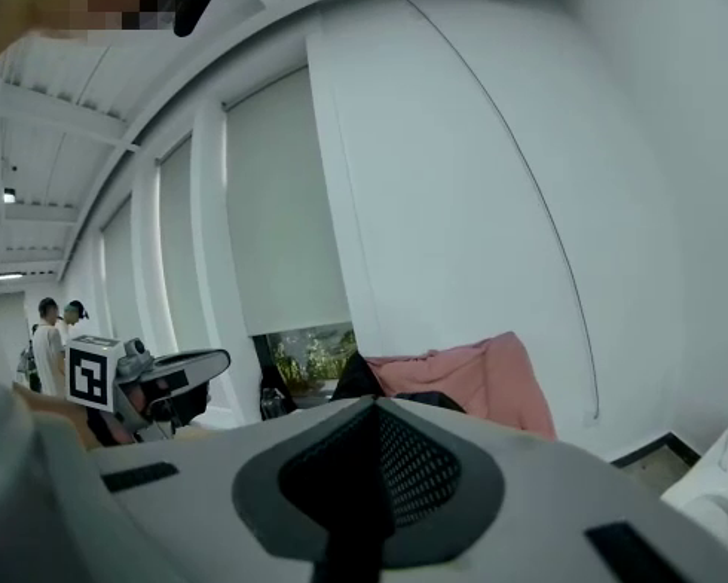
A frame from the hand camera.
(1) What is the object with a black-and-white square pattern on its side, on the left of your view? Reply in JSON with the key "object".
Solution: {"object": "white box with a fiducial marker"}
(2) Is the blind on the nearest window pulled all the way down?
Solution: No, it is mostly lowered but leaves a gap at the bottom.
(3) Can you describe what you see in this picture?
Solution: I see a white room with tall windows covered by blinds, a pink cloth by the wall, a device bearing a black-and-white square marker, and two people in the background.
(4) camera distance: the point at (434,360) less than the point at (300,266)? (Y/N)
Solution: Y
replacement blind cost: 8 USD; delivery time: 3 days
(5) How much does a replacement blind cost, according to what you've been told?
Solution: 8 USD
